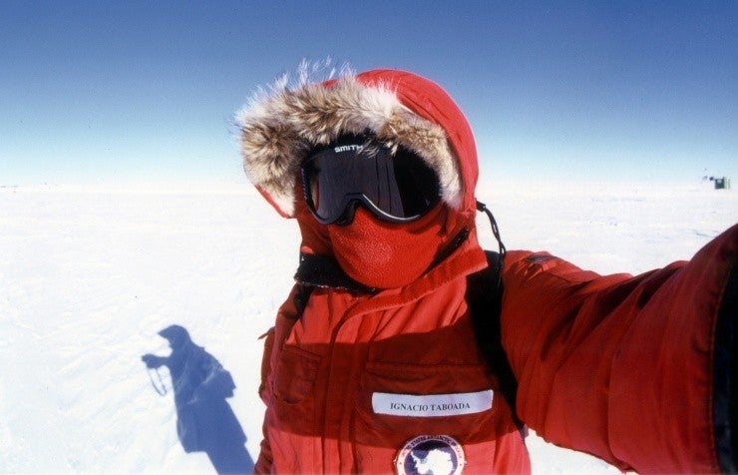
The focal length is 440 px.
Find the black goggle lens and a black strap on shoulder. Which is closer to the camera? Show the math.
Black goggle lens: pixel (368, 183), depth ≈ 61.9 cm
Black strap on shoulder: pixel (490, 326), depth ≈ 47.1 cm
Depths: 47.1 < 61.9
Answer: black strap on shoulder
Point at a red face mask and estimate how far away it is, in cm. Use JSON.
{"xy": [388, 247], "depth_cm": 58.4}
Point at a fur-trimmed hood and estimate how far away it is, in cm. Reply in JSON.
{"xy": [356, 114], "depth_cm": 58.2}
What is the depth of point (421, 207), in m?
0.595
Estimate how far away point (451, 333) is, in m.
0.486
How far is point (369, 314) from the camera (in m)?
0.538
